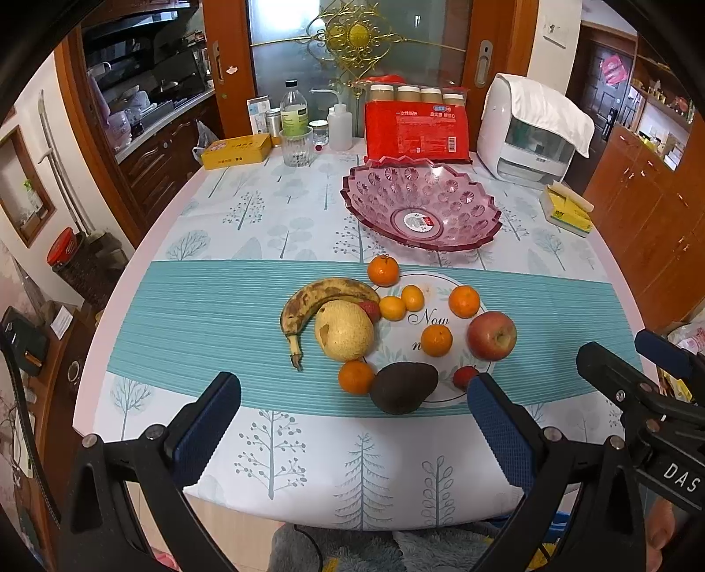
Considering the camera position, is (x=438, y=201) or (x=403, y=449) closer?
(x=403, y=449)

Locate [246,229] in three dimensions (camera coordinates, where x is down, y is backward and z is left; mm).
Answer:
(-127, -465, 194)

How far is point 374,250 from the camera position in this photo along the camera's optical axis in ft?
1.427

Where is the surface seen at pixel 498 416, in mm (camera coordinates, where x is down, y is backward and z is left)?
(43, -81, -53)

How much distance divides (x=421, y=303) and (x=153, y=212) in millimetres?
1572

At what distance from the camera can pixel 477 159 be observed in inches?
26.34

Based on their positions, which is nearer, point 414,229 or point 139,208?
point 414,229

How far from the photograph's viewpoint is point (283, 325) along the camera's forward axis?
33.2 centimetres

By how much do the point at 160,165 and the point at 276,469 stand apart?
1.705 m

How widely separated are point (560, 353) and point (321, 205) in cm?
50.1

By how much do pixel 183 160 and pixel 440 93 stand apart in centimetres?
164.3

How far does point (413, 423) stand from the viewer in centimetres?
28.4

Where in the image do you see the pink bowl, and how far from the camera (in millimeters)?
[422,204], 506 millimeters

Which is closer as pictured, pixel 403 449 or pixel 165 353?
pixel 403 449

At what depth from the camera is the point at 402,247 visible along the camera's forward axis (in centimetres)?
44.1

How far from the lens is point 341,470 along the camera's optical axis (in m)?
0.253

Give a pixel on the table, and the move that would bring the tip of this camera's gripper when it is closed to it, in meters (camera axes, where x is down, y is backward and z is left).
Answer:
(212, 206), offset (-0.235, -0.382, 0.302)

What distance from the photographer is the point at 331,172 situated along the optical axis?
22.88 inches

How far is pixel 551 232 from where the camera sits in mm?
491
